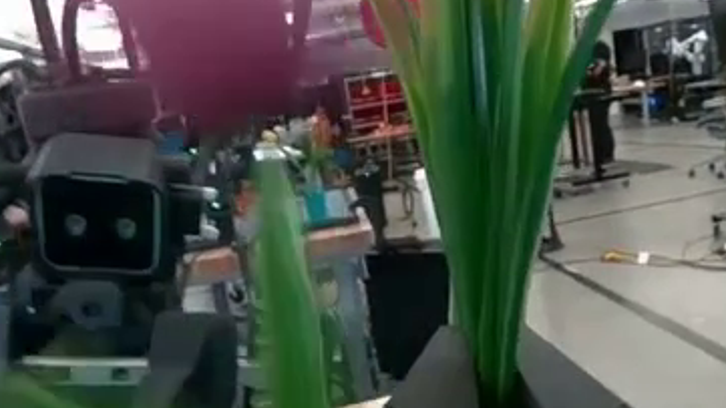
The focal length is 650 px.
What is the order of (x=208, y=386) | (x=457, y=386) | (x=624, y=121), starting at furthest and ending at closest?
(x=624, y=121)
(x=208, y=386)
(x=457, y=386)

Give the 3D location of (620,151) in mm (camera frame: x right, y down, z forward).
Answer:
(2166, -438, 5377)

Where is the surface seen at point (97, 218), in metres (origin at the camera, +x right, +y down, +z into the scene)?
(-0.100, 0.006, 0.252)

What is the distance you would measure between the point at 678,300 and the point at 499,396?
10.677ft

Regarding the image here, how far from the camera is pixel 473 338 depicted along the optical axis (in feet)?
0.304

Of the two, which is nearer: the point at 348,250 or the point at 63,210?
the point at 63,210

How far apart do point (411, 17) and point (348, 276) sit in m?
1.726

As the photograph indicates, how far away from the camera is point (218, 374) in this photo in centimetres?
23.6

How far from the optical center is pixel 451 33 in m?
0.090

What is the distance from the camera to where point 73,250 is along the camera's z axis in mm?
254

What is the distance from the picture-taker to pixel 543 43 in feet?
0.289

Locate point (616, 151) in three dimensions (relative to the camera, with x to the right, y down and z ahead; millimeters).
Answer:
(2126, -437, 5364)

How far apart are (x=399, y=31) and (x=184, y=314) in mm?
175

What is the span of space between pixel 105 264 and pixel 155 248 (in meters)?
0.020

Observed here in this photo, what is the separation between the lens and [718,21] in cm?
346.3

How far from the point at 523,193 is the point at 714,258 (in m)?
3.853

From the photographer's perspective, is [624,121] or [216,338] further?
[624,121]

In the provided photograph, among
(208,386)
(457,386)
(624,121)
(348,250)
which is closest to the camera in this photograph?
(457,386)

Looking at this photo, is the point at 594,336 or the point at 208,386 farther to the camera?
the point at 594,336

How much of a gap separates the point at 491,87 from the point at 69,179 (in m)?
0.200

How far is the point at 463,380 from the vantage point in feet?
0.262

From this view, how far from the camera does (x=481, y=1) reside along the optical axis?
0.089m

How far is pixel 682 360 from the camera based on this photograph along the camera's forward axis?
236.3 cm
